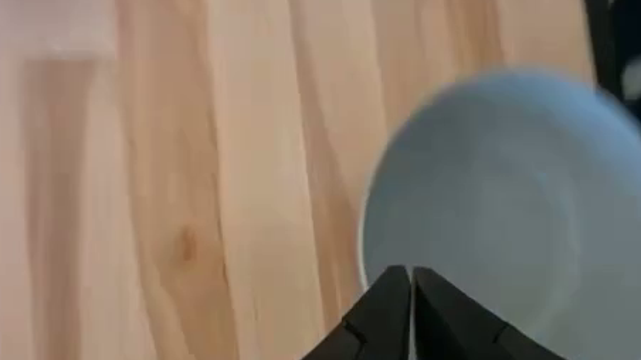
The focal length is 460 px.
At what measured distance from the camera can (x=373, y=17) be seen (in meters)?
0.264

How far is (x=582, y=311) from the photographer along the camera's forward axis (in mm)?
230

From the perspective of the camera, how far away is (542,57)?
27.7 cm

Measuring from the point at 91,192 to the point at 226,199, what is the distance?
0.062 meters

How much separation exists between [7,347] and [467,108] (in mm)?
244

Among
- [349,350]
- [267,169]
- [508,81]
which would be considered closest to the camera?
[349,350]

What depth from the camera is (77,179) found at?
23.2 centimetres

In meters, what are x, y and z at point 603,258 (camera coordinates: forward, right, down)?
(0.234, 0.155, 0.043)

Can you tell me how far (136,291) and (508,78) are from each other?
0.205 meters

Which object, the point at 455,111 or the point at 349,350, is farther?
the point at 455,111

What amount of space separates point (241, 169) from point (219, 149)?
15mm

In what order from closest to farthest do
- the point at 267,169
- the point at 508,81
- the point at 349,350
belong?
the point at 349,350, the point at 508,81, the point at 267,169

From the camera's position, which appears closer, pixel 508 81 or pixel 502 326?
pixel 502 326

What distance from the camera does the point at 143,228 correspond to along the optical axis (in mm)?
233

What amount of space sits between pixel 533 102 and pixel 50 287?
0.820ft

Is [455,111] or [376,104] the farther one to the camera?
[376,104]

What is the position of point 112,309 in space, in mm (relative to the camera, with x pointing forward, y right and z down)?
(226, -99, 62)

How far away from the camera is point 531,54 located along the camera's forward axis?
0.907ft

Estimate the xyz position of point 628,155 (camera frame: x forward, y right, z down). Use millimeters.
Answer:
(221, 158, -13)

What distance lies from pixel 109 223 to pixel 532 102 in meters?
0.217

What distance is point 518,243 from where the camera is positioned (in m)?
0.259

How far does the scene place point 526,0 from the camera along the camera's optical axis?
0.921 ft

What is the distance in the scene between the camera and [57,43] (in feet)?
0.782
